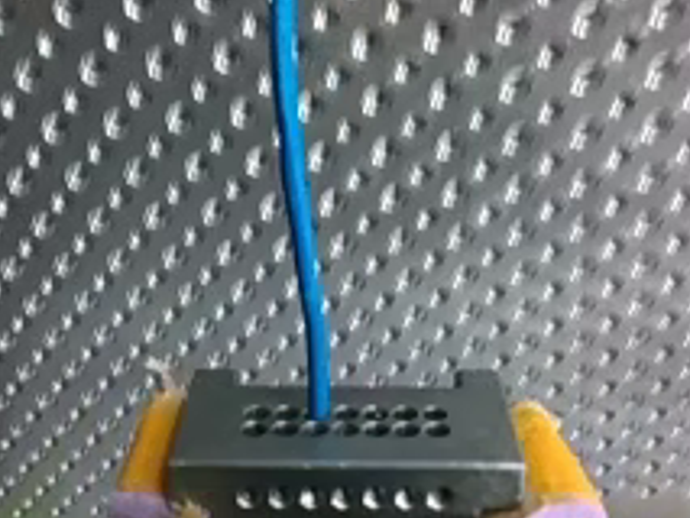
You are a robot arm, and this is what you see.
What is the depth value of the point at x=21, y=46 in m?

0.281

Depth of the point at x=195, y=237 minus depth of the point at x=137, y=21 in m?

0.063

How far away from the viewer does the point at x=526, y=147 sit in m?

0.298

Is the point at x=555, y=234 nearer to the camera than the point at x=519, y=76, or the other way round?

point at x=519, y=76

Distance of the point at x=458, y=153 from the lens in m?

0.302

Find the distance between the point at x=195, y=237 and the point at x=458, y=153. Give it in m.

0.097

